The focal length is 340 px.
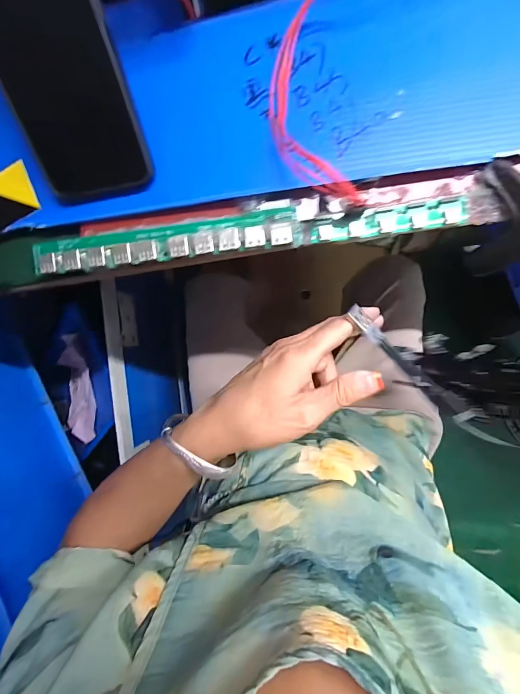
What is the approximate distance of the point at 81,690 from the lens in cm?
17.0

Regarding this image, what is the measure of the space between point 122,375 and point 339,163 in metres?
0.447

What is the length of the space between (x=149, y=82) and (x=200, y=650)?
36.5 cm

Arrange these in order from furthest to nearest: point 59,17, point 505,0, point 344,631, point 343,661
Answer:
point 59,17
point 505,0
point 344,631
point 343,661

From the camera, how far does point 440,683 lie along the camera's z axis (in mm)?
173

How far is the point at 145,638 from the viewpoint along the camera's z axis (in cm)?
19.9

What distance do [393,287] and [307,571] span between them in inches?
17.46

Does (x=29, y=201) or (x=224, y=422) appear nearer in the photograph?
(x=224, y=422)

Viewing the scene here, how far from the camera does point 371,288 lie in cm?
58.2

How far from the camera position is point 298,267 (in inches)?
35.96

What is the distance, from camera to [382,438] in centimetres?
44.8

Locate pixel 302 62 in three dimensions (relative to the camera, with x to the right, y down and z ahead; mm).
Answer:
(28, -185, 222)

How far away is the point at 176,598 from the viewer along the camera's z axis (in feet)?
0.735

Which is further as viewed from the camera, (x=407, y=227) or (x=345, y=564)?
(x=345, y=564)

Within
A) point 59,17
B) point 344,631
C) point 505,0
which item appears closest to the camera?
point 344,631

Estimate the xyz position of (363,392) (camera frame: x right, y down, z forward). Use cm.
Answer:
(6.5, 2.8, 21.5)

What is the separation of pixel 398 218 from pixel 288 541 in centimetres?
26.1

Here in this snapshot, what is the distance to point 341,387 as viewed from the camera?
0.215m

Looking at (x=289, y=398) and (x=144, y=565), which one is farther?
(x=144, y=565)

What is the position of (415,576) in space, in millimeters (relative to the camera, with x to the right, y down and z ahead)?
(106, 156, 233)

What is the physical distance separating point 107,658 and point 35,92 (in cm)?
35.2

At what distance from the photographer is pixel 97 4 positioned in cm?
18.7

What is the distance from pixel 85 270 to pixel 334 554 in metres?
0.290
